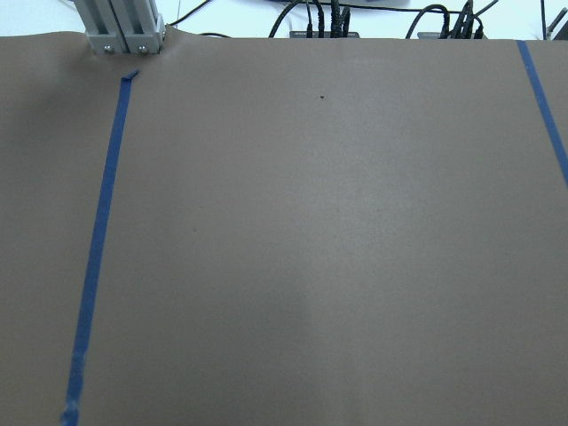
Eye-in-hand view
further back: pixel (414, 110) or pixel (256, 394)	Pixel (414, 110).
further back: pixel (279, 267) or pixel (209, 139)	Pixel (209, 139).
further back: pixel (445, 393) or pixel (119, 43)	Pixel (119, 43).
